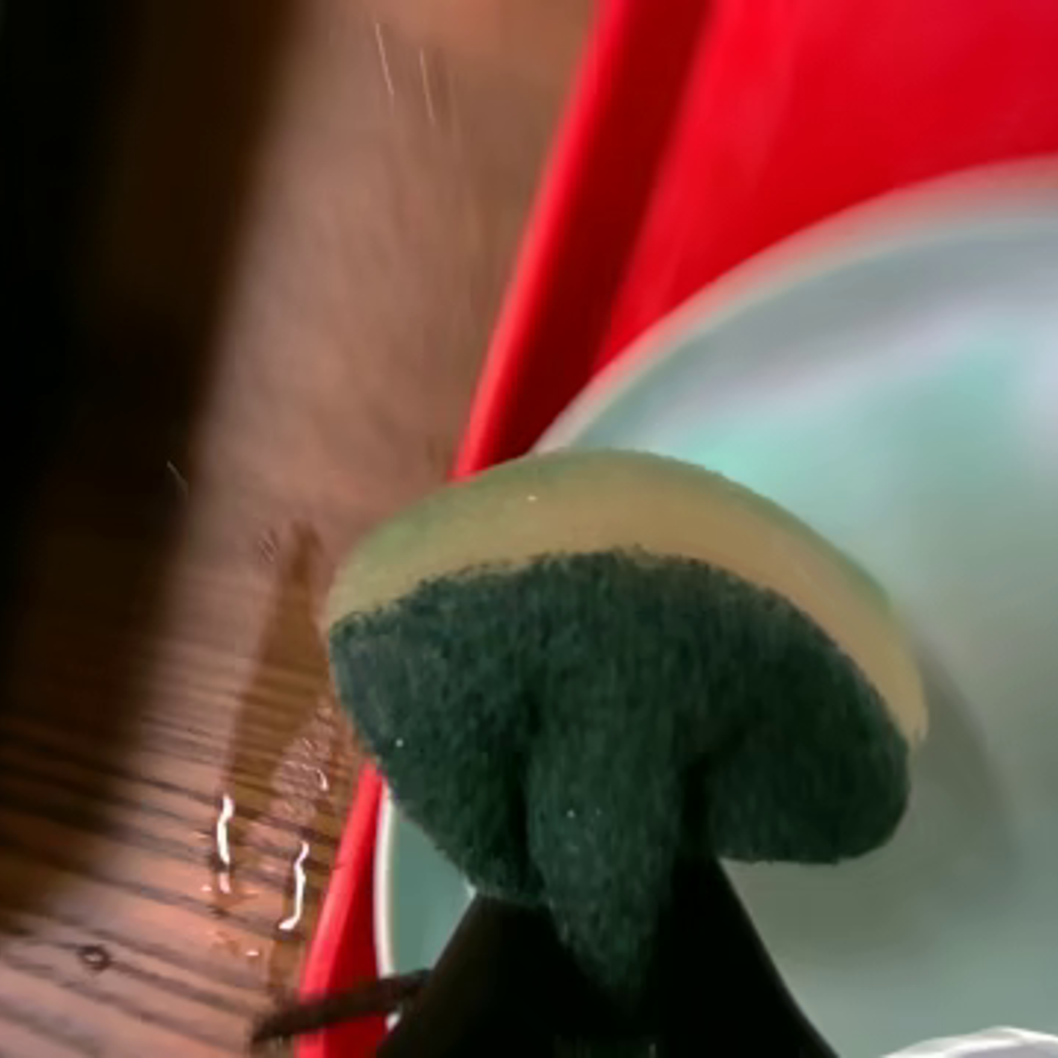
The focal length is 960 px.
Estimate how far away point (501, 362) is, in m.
0.133
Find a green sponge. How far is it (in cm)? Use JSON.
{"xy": [627, 674], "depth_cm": 7.4}
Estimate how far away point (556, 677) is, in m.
0.074
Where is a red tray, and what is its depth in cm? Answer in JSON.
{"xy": [765, 107], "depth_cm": 13.6}
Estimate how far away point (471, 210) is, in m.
0.138
